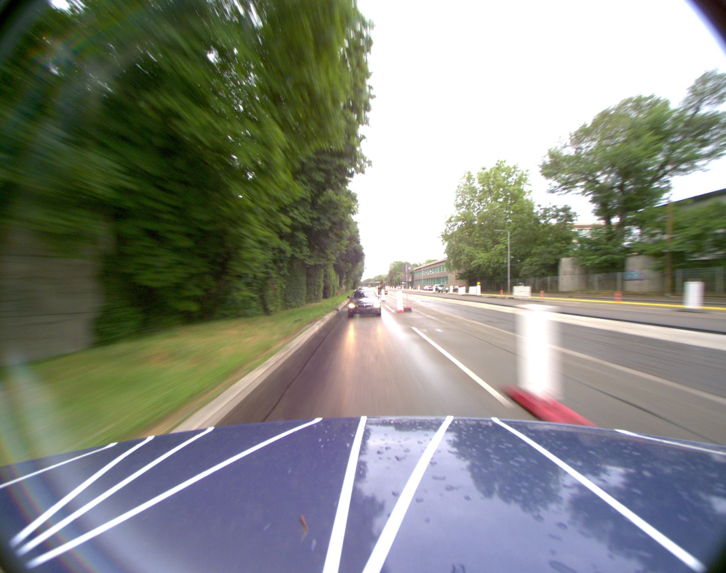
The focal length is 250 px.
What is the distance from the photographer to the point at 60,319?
6.70m

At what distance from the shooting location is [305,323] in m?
10.1

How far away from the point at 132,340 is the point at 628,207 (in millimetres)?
42244

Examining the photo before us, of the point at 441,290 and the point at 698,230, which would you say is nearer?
the point at 698,230

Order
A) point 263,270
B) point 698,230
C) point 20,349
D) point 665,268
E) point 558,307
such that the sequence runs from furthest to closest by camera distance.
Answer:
1. point 665,268
2. point 698,230
3. point 558,307
4. point 263,270
5. point 20,349

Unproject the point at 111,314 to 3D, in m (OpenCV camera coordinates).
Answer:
(-7.09, 0.70, 7.13)

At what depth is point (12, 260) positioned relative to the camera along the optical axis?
243 inches

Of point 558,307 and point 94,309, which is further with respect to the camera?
point 558,307

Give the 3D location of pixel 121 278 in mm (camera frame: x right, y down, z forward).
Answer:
(-7393, -327, 7753)

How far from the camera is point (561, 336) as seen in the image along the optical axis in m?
8.17

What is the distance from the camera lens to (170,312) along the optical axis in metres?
8.69

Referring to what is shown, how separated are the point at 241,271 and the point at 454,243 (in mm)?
61799

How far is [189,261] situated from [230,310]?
12.3 feet

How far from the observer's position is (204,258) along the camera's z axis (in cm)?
934

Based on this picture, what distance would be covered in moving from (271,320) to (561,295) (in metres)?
38.1

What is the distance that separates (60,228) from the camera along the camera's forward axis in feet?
15.1

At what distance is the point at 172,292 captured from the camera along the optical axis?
8659 millimetres

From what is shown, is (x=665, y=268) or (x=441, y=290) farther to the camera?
(x=441, y=290)

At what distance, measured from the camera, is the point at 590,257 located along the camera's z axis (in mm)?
30023

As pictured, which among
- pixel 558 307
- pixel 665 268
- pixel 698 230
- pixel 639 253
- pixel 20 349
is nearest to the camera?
pixel 20 349

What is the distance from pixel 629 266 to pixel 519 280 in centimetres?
1766

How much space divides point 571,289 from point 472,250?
17856 mm

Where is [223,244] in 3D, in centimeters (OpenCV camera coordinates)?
(-540, -170, 977)
